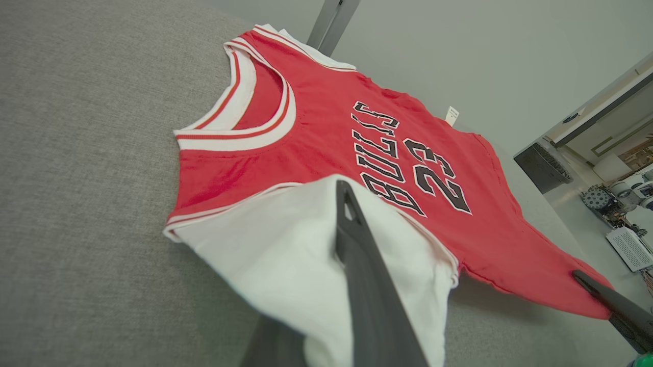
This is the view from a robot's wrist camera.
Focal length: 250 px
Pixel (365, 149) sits 25cm from the camera.
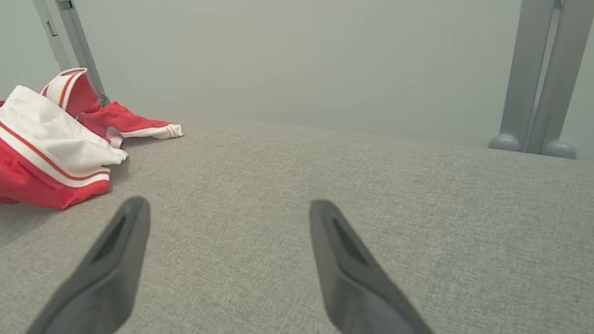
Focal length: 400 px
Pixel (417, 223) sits 30cm from the camera.
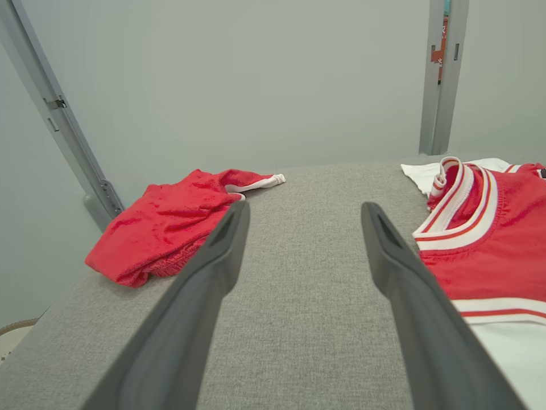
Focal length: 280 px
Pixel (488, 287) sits 20cm from the camera.
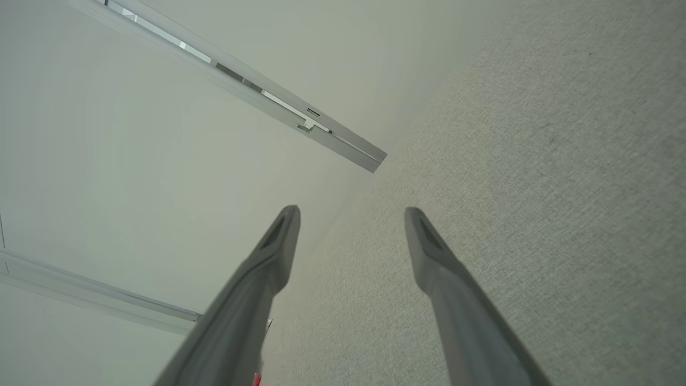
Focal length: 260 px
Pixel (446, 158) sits 29cm from the camera.
